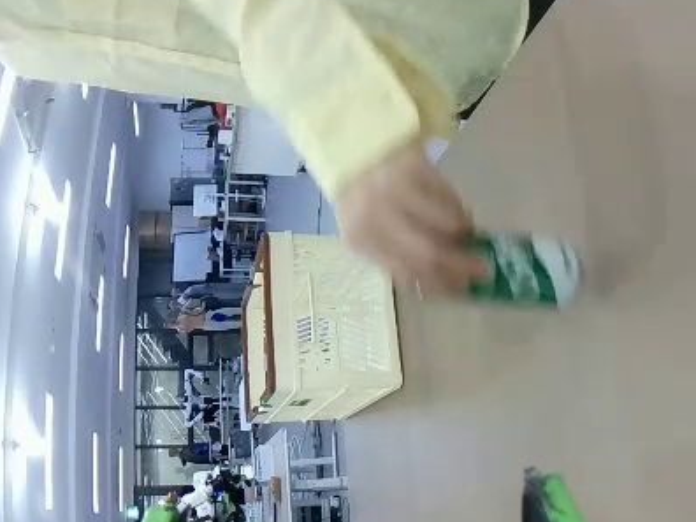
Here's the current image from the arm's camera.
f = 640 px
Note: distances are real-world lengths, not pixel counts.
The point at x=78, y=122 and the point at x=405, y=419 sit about 504.5 cm from each other.
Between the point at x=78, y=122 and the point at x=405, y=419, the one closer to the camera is the point at x=405, y=419.
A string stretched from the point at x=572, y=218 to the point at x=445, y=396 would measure 34.0 cm.
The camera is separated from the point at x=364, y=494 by 111.1 cm.
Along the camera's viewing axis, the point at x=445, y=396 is 79.4 cm out.
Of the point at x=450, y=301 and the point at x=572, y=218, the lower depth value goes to the point at x=572, y=218.
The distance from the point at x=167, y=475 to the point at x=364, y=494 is 411.8 cm.
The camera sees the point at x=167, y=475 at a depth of 473.5 cm.
